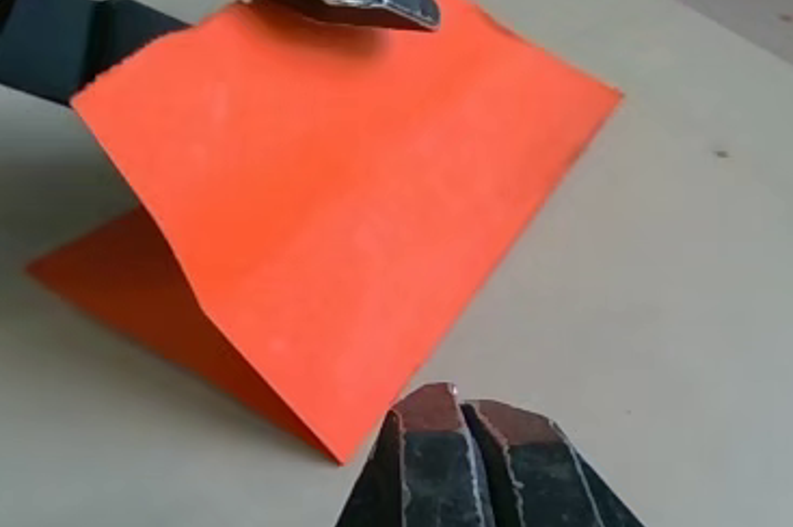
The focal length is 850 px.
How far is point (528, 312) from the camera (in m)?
0.165
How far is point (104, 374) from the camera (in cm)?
14.4
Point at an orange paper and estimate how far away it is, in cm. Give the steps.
Location: (331, 178)
Edges: (125, 61), (481, 282)
Span in pixels = √((481 − 125)² + (282 − 61)²) = 419 px
Actual span ≈ 7.5 cm
Depth = focal length × actual span / span in pixels = 850 × 7.5 / 419 = 15.2 cm
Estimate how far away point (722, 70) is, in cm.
24.4
